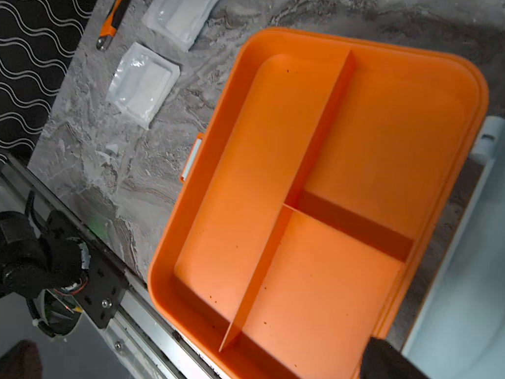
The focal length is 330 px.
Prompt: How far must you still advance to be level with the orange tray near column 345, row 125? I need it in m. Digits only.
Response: 0.158

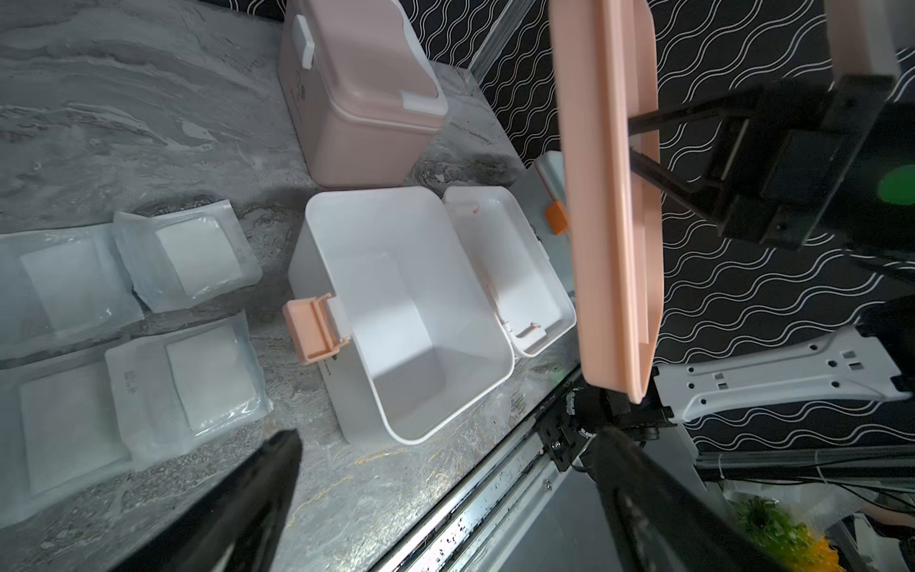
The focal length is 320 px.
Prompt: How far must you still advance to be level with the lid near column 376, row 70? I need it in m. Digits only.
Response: 0.361

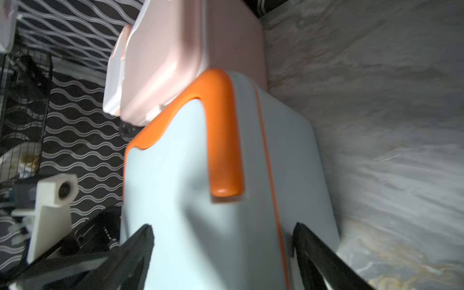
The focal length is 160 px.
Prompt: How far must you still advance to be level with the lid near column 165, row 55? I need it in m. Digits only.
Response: 0.114

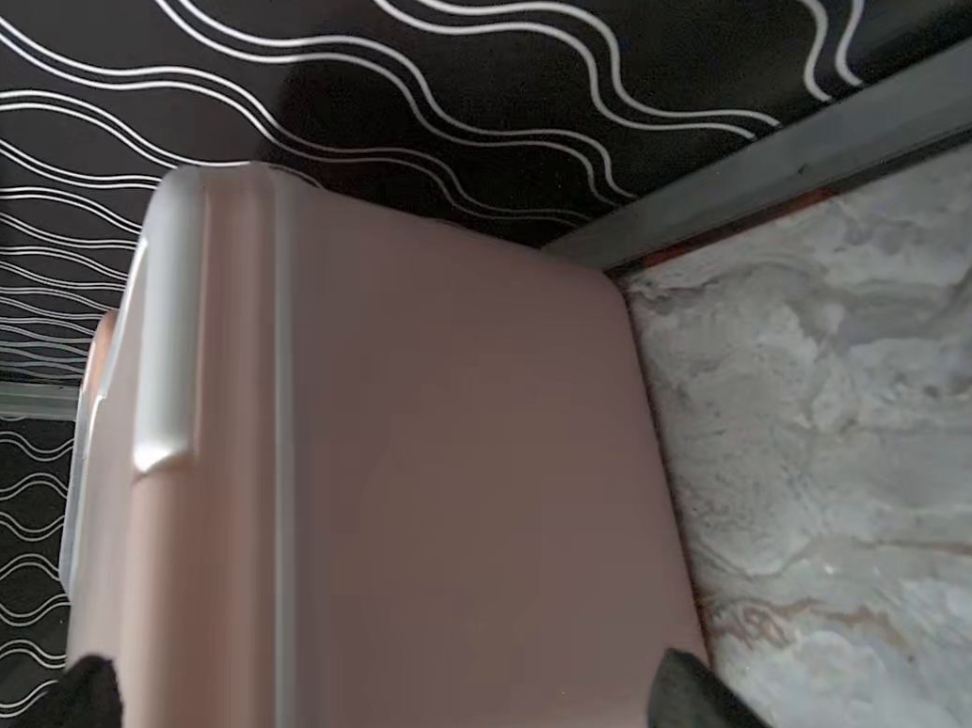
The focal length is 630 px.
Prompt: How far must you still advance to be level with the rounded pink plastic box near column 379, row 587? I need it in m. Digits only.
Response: 0.036

